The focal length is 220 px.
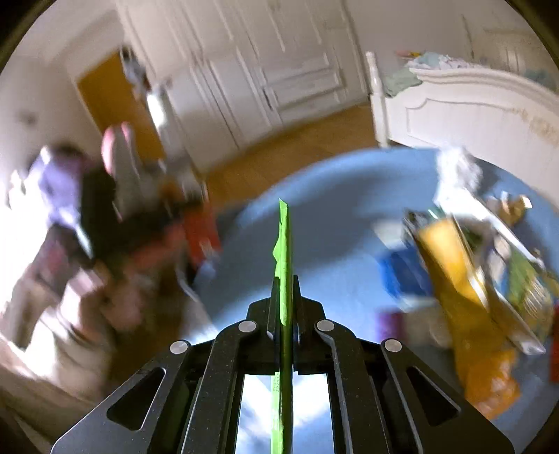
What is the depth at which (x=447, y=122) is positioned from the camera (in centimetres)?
70.3

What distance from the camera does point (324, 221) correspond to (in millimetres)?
328

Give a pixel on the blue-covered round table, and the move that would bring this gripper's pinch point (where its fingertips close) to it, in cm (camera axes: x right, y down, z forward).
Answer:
(332,195), offset (8.9, -10.2, 23.1)

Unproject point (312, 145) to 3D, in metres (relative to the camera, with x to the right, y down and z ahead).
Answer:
(0.275, -0.741, 1.702)

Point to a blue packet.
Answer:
(405, 275)

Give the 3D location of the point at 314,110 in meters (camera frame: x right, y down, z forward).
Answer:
(0.393, -1.378, 2.122)

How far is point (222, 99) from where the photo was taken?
66.68 inches

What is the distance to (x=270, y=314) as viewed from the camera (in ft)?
0.278

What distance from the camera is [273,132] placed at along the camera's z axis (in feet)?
6.862

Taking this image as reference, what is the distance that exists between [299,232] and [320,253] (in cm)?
5.5

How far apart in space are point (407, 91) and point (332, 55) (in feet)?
5.381

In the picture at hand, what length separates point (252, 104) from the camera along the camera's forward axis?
183.5cm

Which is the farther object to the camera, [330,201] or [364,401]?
[330,201]

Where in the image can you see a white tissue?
(457, 168)

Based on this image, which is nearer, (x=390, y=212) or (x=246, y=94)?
(x=390, y=212)

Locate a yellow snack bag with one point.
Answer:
(457,280)

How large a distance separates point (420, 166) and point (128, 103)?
315.9 cm

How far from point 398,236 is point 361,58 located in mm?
2885

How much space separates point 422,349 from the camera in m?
0.162

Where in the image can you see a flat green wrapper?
[284,250]

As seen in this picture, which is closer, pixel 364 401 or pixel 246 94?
pixel 364 401

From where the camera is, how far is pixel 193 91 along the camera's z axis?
153.2 centimetres
